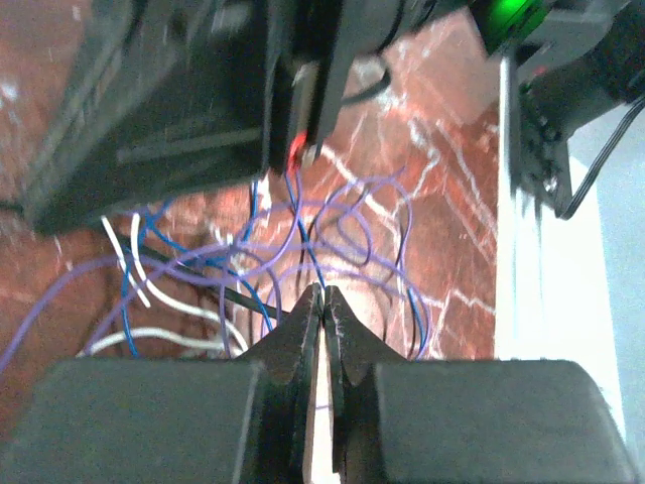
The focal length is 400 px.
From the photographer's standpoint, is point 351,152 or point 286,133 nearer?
point 286,133

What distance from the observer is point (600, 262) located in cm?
34.7

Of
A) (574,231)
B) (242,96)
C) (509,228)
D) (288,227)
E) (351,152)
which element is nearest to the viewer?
(242,96)

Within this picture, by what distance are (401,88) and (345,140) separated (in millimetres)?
83

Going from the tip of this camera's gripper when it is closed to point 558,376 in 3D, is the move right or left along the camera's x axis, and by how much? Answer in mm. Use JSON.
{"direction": "right", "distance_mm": 26}

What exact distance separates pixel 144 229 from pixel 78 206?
0.054 meters

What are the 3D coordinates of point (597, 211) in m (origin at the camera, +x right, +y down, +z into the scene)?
(0.262, -0.031, 0.374)

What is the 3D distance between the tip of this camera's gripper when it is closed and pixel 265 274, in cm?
5.4

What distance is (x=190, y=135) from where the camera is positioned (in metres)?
0.129

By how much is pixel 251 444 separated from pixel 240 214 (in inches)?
6.96

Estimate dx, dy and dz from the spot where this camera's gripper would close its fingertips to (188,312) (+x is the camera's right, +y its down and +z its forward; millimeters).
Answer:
(-54, 13, 25)

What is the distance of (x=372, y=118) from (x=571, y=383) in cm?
26.0

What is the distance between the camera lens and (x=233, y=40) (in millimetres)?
110

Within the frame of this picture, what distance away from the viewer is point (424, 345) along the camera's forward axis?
0.231m

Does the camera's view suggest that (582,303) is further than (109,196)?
Yes

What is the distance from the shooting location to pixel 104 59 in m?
0.108

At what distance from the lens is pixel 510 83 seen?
1.236 feet

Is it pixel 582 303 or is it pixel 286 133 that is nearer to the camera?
pixel 286 133

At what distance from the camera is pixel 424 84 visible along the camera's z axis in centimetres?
31.6

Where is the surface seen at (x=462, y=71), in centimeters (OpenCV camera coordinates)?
(12.3, -15.3, 34.9)

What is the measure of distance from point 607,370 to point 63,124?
372mm

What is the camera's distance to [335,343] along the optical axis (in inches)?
3.56

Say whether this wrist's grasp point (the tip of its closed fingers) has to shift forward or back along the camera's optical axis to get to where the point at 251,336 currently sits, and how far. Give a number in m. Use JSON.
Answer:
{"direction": "forward", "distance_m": 0.035}

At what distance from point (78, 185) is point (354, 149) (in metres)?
0.172

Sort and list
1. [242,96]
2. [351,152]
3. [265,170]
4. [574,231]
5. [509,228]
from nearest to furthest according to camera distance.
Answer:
[242,96]
[265,170]
[351,152]
[509,228]
[574,231]

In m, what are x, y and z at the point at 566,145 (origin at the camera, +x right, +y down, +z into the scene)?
(0.231, -0.093, 0.371)

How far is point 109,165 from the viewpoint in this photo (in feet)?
0.393
